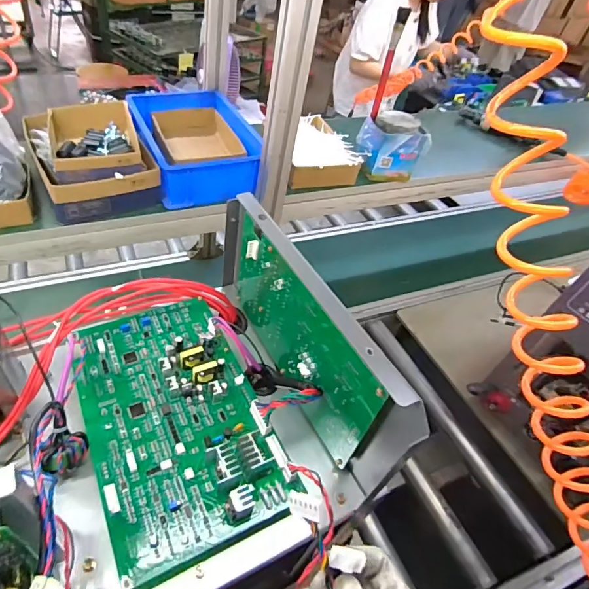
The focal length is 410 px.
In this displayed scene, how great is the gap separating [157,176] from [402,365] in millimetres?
791

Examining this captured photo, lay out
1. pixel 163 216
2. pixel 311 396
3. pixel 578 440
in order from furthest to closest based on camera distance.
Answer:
pixel 163 216 → pixel 578 440 → pixel 311 396

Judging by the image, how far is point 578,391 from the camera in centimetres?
92.7

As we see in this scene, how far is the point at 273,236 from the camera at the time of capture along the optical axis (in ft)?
1.37

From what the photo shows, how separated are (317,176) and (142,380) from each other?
0.52 m

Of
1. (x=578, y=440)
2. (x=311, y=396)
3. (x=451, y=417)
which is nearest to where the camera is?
(x=311, y=396)

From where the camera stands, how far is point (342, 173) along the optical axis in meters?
0.81

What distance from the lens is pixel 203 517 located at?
36.2 centimetres

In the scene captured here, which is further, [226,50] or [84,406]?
[226,50]

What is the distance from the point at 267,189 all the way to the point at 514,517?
0.82 meters

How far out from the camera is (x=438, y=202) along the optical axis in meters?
1.73

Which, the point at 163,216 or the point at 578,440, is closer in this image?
the point at 578,440

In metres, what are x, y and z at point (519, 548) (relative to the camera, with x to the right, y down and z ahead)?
(0.501, 0.579, 1.030)

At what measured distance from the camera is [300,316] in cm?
42.2

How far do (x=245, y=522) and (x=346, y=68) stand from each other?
2.08 metres

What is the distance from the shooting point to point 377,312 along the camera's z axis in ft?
4.04

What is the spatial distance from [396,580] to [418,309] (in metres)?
0.95

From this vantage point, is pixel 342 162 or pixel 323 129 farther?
pixel 323 129

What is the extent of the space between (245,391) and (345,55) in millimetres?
1998

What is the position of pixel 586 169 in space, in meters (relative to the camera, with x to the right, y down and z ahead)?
(0.723, -0.318, 1.126)

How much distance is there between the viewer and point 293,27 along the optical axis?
53.4 centimetres

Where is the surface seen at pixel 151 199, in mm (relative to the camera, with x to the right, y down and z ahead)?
(-251, -165, 684)

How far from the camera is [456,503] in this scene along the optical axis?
1145 mm
